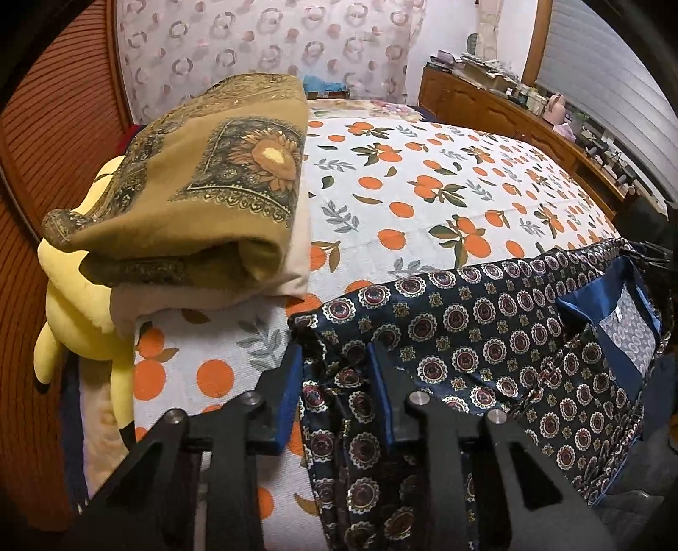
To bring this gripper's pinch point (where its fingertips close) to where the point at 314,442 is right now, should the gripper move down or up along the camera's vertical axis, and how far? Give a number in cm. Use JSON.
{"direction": "down", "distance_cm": 3.7}

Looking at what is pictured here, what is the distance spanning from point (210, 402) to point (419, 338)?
0.110m

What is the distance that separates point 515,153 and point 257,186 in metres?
0.436

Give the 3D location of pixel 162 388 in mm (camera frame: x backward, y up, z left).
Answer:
(-106, -56, 91)

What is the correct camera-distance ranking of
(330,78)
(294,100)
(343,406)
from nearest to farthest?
1. (343,406)
2. (294,100)
3. (330,78)

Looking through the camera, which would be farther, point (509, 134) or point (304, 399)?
point (509, 134)

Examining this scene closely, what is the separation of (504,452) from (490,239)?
182 millimetres

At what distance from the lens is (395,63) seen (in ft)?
4.949

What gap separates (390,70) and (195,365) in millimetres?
2327

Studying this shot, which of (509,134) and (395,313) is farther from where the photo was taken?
(509,134)

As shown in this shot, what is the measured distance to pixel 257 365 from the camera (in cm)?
12.1

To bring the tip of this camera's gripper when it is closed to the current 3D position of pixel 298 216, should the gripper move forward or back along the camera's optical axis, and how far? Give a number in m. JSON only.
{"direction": "forward", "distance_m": 0.032}

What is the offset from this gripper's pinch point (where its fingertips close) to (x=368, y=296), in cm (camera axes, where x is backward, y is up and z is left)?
(0.0, 2.7, -1.6)

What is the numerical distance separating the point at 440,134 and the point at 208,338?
372 millimetres

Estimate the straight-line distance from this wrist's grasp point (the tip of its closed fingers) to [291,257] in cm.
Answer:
5.5

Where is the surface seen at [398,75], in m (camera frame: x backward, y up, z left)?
(-1.603, 1.705, -0.511)

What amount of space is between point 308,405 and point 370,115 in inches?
51.11

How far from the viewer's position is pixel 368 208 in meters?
0.196

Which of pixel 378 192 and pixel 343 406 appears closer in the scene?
pixel 343 406

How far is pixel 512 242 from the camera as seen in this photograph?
18.8 centimetres

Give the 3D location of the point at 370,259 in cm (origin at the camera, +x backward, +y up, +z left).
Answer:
(-16.8, 1.4, -2.2)

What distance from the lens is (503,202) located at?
0.222m

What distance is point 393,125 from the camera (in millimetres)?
309

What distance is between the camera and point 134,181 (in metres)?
0.141

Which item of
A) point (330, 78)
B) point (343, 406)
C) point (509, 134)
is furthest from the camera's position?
point (330, 78)

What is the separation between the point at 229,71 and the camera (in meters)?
1.273

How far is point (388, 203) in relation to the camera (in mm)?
201
